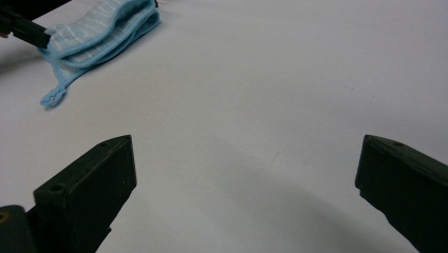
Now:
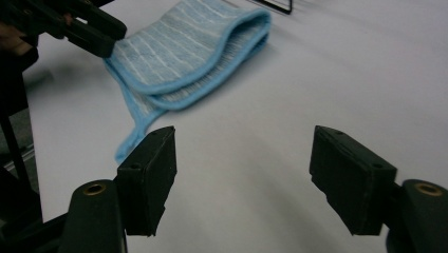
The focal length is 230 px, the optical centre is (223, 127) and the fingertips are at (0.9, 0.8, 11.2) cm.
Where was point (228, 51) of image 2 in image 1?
[122, 25]
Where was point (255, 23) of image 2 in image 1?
[144, 6]
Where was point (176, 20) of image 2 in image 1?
[94, 13]
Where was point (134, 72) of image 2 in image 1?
[57, 47]
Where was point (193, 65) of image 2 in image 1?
[94, 36]
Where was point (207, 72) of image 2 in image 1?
[103, 38]
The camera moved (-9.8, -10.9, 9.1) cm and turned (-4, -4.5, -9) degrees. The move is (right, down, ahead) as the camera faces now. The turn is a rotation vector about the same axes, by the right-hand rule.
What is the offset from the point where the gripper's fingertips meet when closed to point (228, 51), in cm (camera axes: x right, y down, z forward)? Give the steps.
Match in image 1: (122, 25)
Lens distortion: small
Corrected for the turn = (122, 25) rotated by (4, 4.5, 9) degrees = (158, -5)
Disparity in x = 158 - 228 = -70 px
Pixels from centre = 158 - 223 = -65 px
Depth = (focal length × move right - pixels from centre × move ahead) / disparity = (230 × (-9.8) - (-65) × 9.1) / (-70) = (-2254 - (-591.5)) / (-70) = -1662.5 / (-70) = 23.8 cm
Right of the camera = (x - centre x) × depth / focal length = (228 - 223) × 23.8 / 230 = 0.5 cm
Down from the camera = (y - centre y) × depth / focal length = (51 - 127) × 23.8 / 230 = -7.9 cm
From the fingertips = (right, down, depth) - fingertips = (0.5, -7.9, 23.8) - (0.9, 0.8, 11.2) = (-0.4, -8.7, 12.6) cm
Between the fingers? no
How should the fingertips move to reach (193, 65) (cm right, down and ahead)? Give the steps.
Match in image 1: (94, 36)
Lens distortion: small
Corrected for the turn = (94, 36) rotated by (4, 4.5, 9) degrees = (130, 3)
Disparity in x = 130 - 193 = -63 px
Pixels from centre = 130 - 223 = -93 px
Depth = (focal length × move right - pixels from centre × move ahead) / disparity = (230 × (-9.8) - (-93) × 9.1) / (-63) = (-2254 - (-846.3)) / (-63) = -1407.7 / (-63) = 22.3 cm
Right of the camera = (x - centre x) × depth / focal length = (193 - 223) × 22.3 / 230 = -2.9 cm
Down from the camera = (y - centre y) × depth / focal length = (65 - 127) × 22.3 / 230 = -6.0 cm
From the fingertips = (right, down, depth) - fingertips = (-2.9, -6.0, 22.3) - (0.9, 0.8, 11.2) = (-3.8, -6.8, 11.1) cm
Between the fingers? no
